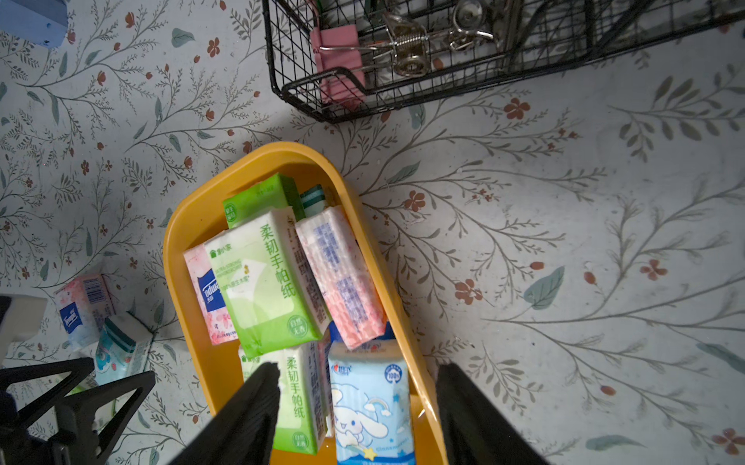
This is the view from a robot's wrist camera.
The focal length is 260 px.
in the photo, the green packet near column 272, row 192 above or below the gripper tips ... above
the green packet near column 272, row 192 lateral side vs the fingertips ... left
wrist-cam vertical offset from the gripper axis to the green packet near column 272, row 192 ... up by 1.0 inches
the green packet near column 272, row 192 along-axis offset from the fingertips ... 4.5 inches
